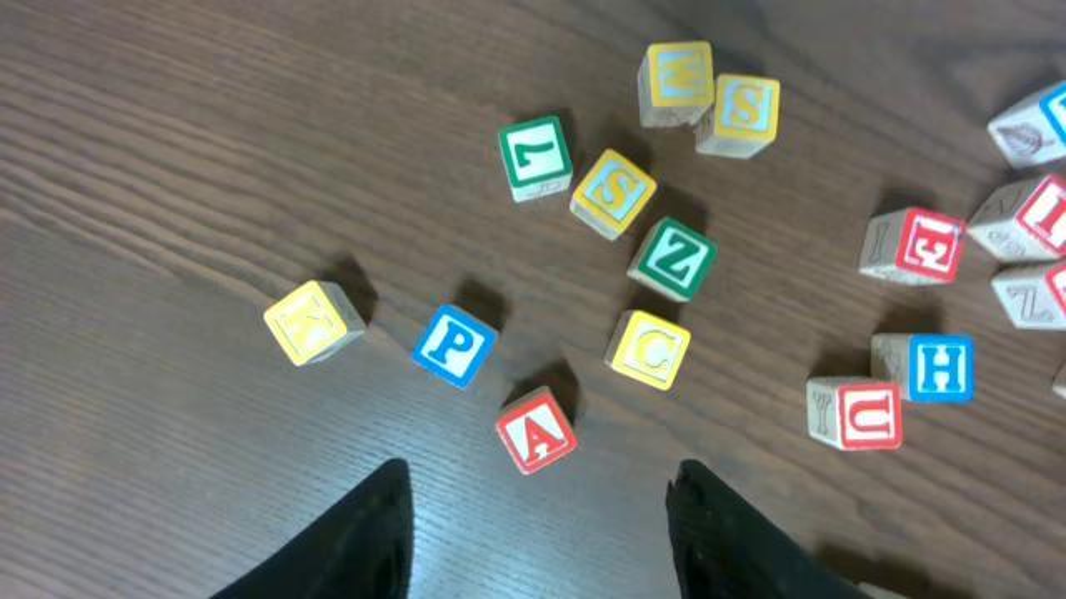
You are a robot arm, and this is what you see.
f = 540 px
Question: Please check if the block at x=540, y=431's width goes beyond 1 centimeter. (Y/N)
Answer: Y

